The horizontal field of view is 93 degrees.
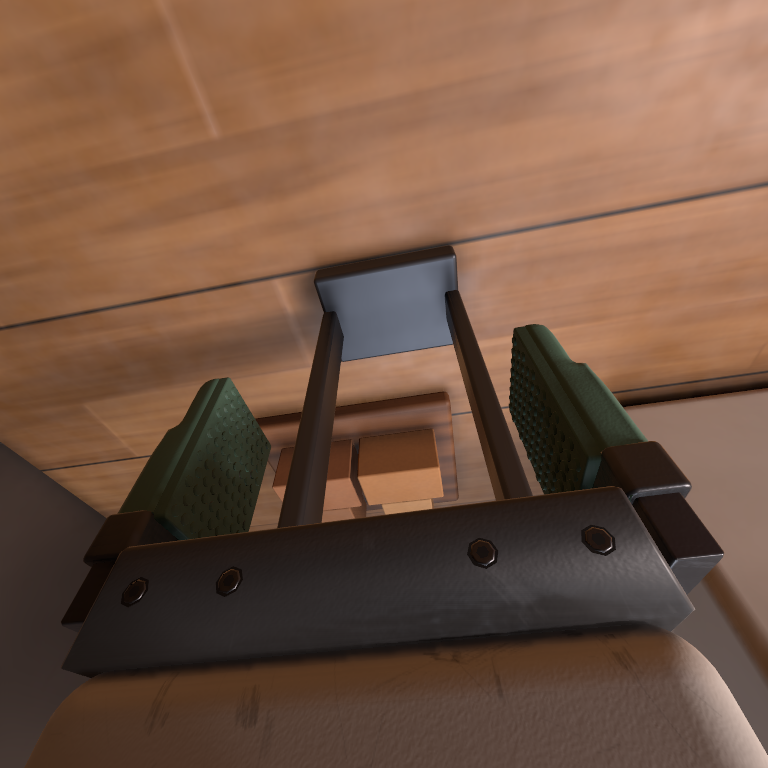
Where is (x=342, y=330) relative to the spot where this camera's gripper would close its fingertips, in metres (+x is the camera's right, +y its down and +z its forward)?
(-0.048, -0.069, 0.313)

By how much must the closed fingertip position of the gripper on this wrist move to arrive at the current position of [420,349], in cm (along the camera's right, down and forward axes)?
(5.0, -4.8, 33.4)

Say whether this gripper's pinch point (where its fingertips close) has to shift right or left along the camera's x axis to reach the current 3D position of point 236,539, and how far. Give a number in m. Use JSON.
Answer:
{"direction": "left", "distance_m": 0.025}

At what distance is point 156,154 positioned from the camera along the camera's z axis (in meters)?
0.345

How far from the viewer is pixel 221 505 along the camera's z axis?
10.7 centimetres

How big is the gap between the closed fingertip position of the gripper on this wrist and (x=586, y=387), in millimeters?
67

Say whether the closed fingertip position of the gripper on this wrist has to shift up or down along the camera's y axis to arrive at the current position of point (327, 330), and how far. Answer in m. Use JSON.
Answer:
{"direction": "up", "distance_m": 0.062}

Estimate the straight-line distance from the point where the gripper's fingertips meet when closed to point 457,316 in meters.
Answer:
0.258

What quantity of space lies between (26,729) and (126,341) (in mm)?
679

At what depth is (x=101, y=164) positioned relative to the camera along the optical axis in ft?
1.148

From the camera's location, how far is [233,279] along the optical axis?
16.92 inches

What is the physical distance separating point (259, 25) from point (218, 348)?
0.340 m

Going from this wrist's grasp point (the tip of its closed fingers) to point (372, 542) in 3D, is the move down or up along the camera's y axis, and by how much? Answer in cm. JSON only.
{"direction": "down", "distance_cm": 2.4}

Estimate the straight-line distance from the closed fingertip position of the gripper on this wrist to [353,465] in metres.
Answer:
0.445

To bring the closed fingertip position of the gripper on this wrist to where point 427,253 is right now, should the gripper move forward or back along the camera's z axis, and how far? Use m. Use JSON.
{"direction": "forward", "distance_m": 0.265}

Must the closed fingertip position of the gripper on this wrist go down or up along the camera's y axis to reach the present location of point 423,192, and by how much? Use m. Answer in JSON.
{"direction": "up", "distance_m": 0.200}

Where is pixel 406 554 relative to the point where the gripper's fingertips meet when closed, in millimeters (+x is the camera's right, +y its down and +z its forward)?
(6, 25, -71)

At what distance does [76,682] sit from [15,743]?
0.342ft

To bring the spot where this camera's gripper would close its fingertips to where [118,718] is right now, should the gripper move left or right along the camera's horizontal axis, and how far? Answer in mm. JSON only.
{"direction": "left", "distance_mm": 34}

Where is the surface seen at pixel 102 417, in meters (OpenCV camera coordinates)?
(-0.453, 0.054, 0.582)
